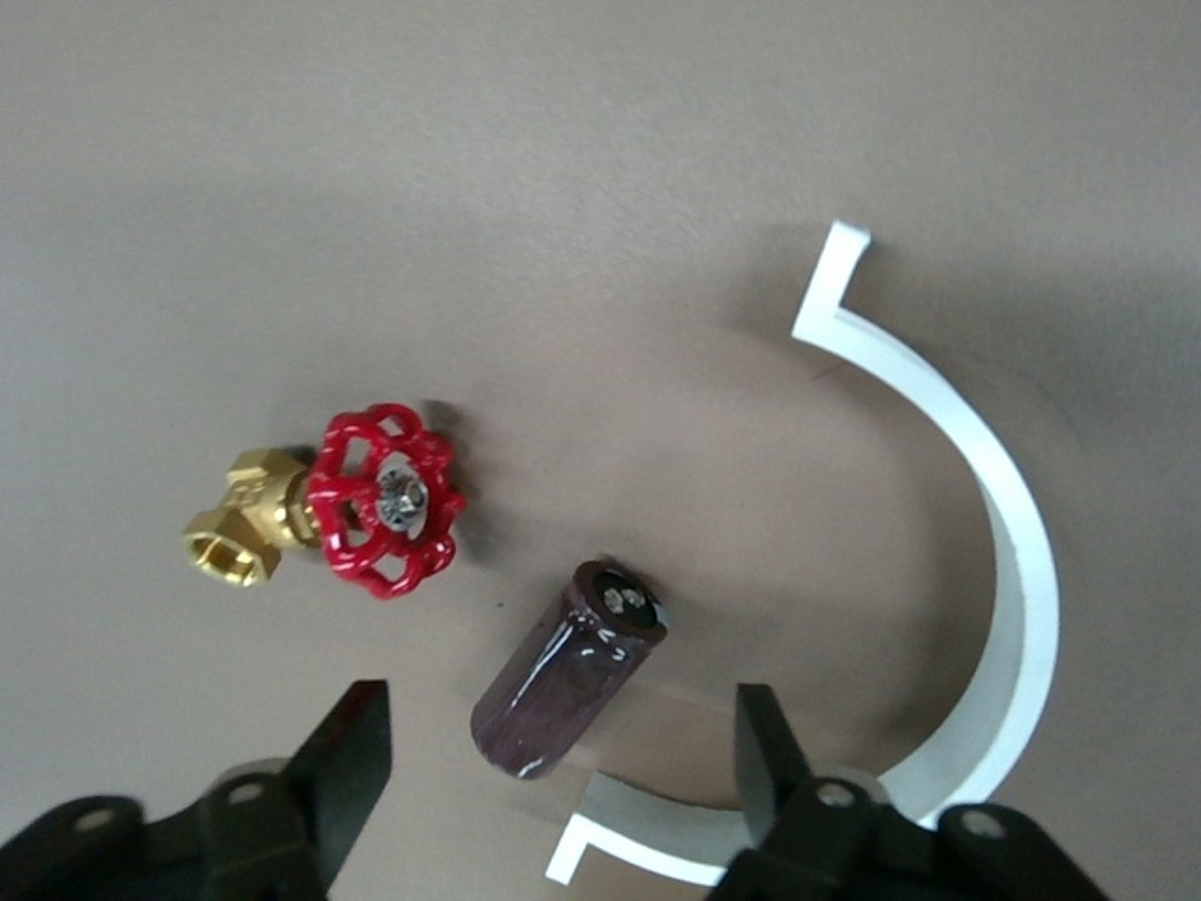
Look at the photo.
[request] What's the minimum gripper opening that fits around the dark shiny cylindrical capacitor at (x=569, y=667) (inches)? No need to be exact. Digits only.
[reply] 1
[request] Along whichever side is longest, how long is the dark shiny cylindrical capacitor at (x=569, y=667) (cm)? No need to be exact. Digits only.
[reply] 7
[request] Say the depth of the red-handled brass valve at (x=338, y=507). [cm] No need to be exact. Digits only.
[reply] 17
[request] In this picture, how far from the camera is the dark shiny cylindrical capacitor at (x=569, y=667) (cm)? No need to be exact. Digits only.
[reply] 19
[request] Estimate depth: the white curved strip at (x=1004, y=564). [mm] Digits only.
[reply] 174
